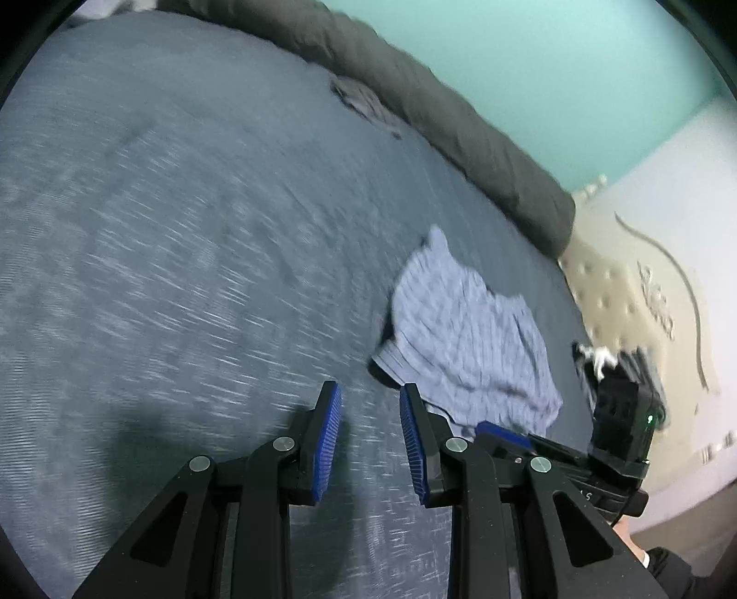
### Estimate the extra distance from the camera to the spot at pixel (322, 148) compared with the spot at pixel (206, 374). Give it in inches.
7.3

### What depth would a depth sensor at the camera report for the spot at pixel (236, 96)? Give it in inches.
9.4

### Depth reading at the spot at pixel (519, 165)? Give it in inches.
32.3

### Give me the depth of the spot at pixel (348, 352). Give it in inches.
7.4

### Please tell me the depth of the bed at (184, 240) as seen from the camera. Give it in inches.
5.4

